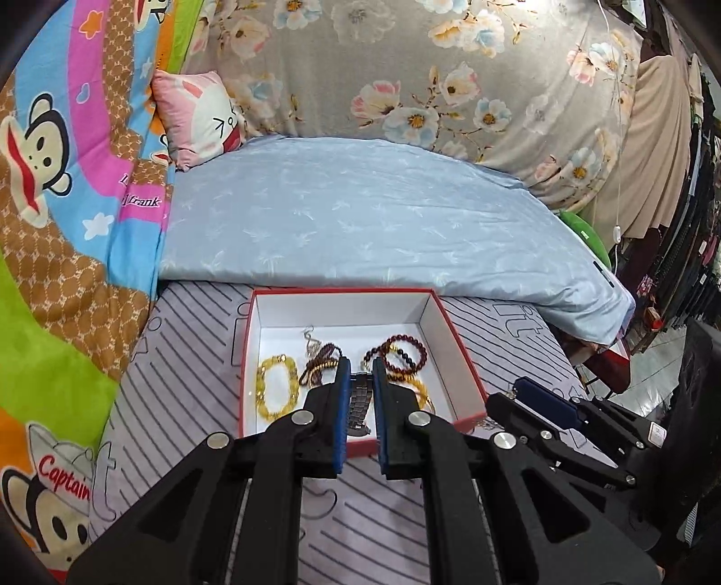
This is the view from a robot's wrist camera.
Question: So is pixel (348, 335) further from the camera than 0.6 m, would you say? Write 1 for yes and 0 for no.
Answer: 0

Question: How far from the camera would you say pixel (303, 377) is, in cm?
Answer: The distance between the lens and pixel (303, 377) is 30 cm.

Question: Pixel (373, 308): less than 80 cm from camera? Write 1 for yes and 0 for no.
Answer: 1

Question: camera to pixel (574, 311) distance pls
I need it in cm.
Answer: From the viewpoint of this photo, pixel (574, 311) is 49 cm away.

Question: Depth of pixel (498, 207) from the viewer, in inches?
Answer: Measured from the camera, pixel (498, 207) is 31 in away.

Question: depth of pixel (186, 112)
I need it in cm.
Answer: In camera coordinates, pixel (186, 112) has a depth of 56 cm.

